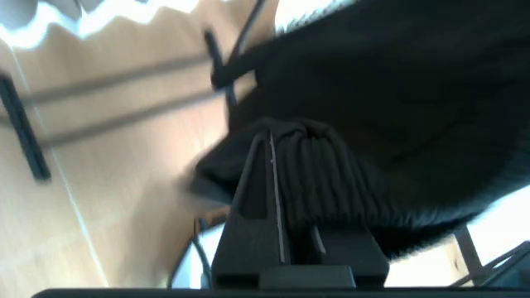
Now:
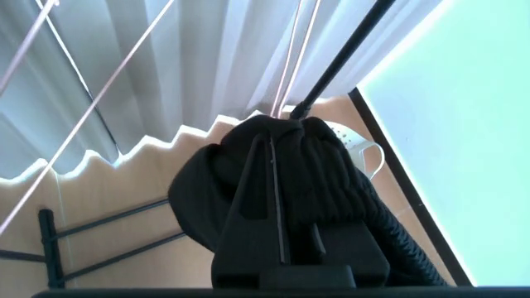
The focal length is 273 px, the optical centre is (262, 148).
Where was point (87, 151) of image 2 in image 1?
[39, 3]
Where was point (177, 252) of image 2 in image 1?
[163, 127]
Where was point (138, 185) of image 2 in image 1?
[111, 54]
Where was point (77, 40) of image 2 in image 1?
out of view
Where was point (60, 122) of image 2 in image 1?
out of view
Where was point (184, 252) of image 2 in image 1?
[170, 128]
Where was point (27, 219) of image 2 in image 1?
out of view
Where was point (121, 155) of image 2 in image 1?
[84, 12]
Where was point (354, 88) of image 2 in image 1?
out of view
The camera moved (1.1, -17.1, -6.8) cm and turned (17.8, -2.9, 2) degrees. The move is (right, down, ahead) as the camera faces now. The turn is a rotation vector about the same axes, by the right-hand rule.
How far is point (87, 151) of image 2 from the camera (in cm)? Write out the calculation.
Same point in image 1: (39, 3)
Lens distortion: small
Corrected for the turn = (39, 3) rotated by (-17.8, 2.9, -2) degrees = (78, 109)
Disparity in y = 109 - 151 = -42 px
Pixels from centre = 109 - 148 = -39 px
Depth = (focal length * move down - pixels from centre * move ahead) / disparity = (273 * (-17.1) - (-39) * (-6.8)) / (-42) = (-4668.3 - 265.2) / (-42) = -4933.5 / (-42) = 117.5 cm
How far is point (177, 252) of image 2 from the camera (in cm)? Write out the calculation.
Same point in image 1: (163, 127)
Lens distortion: small
Corrected for the turn = (163, 127) rotated by (-17.8, 2.9, -2) degrees = (177, 216)
Disparity in y = 216 - 252 = -36 px
Pixels from centre = 216 - 148 = 68 px
Depth = (focal length * move down - pixels from centre * move ahead) / disparity = (273 * (-17.1) - 68 * (-6.8)) / (-36) = (-4668.3 - (-462.4)) / (-36) = -4205.9 / (-36) = 116.8 cm
